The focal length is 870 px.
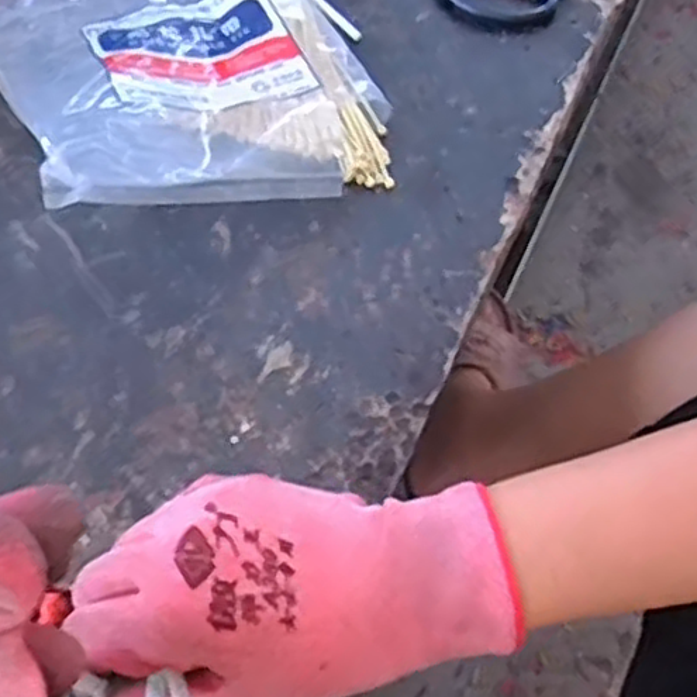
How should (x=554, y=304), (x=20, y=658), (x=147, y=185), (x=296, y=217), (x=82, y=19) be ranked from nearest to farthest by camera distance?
(x=20, y=658)
(x=147, y=185)
(x=296, y=217)
(x=82, y=19)
(x=554, y=304)

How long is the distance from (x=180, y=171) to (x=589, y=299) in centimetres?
76.6

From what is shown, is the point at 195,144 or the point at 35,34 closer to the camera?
the point at 195,144

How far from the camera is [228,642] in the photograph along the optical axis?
0.938ft

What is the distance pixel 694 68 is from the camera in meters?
1.255

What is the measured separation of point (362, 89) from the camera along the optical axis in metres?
0.504

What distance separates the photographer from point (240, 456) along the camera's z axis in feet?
1.349

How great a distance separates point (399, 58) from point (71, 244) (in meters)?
0.231

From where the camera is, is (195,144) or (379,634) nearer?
(379,634)

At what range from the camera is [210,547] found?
0.965 ft

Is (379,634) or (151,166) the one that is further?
(151,166)

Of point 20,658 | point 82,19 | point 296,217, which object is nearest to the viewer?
point 20,658

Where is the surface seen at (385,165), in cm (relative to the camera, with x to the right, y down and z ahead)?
(2.1, -10.5, 48.7)

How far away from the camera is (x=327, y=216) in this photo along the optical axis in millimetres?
479

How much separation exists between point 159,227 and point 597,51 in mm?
307

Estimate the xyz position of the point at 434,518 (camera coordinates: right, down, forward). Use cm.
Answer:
(2.9, 5.6, 30.8)

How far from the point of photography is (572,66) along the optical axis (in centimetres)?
51.9

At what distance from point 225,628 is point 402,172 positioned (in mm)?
282

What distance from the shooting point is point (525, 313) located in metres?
1.081

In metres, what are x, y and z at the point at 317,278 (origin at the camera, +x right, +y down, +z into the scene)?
(-0.016, -0.038, 0.458)

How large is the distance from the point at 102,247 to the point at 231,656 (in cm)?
24.8

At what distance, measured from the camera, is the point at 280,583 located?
293mm
